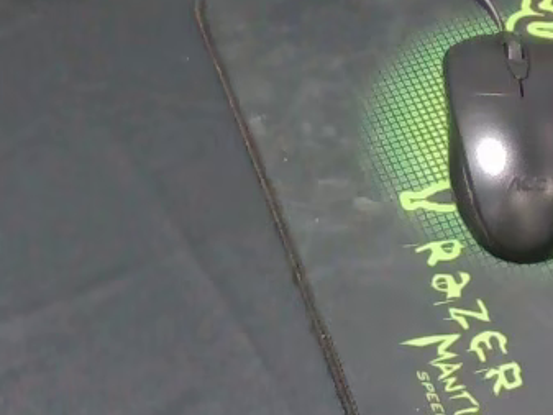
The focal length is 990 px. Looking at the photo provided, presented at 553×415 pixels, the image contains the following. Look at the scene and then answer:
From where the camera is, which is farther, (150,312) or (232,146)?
(232,146)

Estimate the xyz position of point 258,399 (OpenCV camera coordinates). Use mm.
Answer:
(-7, 73, 376)

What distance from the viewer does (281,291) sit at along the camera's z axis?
40.2 cm

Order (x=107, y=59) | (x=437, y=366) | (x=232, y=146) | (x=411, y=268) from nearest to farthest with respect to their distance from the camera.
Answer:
(x=437, y=366) < (x=411, y=268) < (x=232, y=146) < (x=107, y=59)

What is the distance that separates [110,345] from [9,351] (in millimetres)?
40

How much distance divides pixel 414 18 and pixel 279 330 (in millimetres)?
177

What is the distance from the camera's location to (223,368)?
1.262 feet

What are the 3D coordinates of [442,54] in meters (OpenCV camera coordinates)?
(0.077, -0.071, 0.468)

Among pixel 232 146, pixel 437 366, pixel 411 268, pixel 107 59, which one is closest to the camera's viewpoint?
pixel 437 366

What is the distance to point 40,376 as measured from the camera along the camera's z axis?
1.268 ft

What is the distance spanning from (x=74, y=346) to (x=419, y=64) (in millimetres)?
203

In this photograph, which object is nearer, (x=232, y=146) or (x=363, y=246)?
(x=363, y=246)

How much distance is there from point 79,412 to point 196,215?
0.323ft

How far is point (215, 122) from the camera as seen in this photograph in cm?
45.5

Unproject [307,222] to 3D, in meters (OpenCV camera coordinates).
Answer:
(0.013, 0.006, 0.420)

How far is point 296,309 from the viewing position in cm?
39.8

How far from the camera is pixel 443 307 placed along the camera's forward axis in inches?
15.46

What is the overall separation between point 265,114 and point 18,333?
14.7cm

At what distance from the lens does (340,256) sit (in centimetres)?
40.9

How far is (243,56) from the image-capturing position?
18.75 inches

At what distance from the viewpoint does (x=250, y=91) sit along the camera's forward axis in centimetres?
46.4

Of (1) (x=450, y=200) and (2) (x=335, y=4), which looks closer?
(1) (x=450, y=200)

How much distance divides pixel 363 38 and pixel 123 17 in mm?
119
